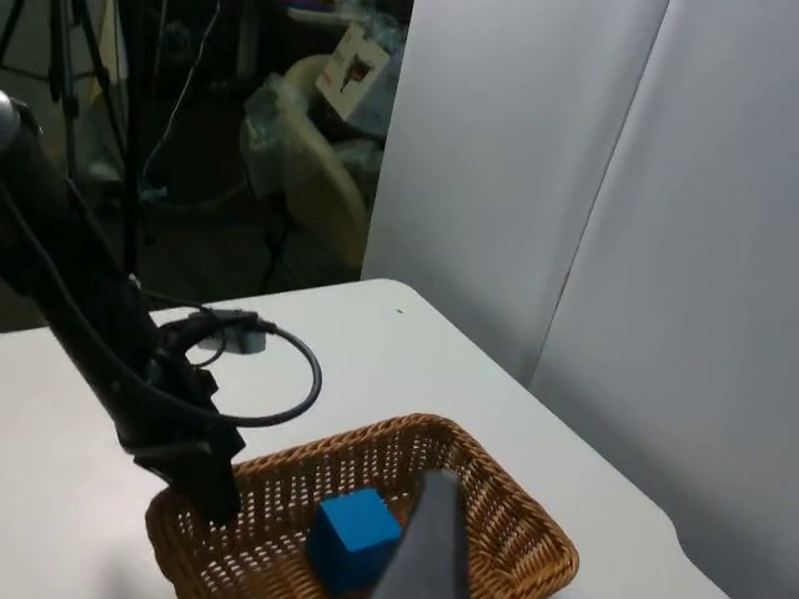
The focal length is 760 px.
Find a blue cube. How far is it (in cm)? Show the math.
Pixel: (356, 539)
Edges: (309, 562), (396, 519)
Apparent size = sqrt((396 - 309)^2 + (562 - 519)^2) = 97 px
Physical size: about 7.8 cm
Depth = focal length * physical size / apparent size = 760 * 7.8 / 97 = 61.1 cm
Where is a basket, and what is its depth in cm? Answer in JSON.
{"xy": [499, 499], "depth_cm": 64.3}
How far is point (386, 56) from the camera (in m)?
1.949
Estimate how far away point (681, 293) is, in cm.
76.6
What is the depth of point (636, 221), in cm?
79.6
